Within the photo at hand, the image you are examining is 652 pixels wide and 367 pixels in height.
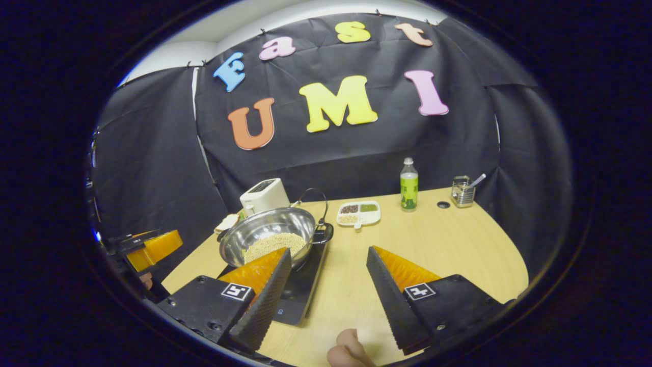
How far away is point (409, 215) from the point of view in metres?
0.53

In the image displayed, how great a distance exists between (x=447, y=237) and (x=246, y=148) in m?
1.05

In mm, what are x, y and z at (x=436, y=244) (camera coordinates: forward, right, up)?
(358, 304, -181)

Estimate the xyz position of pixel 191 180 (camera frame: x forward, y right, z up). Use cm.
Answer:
(83.9, -93.4, 5.5)

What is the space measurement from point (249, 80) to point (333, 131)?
2.156 feet

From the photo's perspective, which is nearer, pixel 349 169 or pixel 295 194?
pixel 349 169

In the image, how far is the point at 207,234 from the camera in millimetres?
951

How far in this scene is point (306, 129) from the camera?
2.633 feet

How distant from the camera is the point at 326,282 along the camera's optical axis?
1.080ft

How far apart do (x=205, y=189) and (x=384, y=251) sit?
1153mm

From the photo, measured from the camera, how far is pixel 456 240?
1.106ft

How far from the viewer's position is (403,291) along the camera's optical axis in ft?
0.23

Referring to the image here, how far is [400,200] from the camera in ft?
2.12

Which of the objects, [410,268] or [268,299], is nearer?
[268,299]

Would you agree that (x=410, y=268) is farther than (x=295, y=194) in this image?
No

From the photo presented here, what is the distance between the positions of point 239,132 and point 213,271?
0.82m

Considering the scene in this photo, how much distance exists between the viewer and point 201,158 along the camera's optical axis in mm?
818
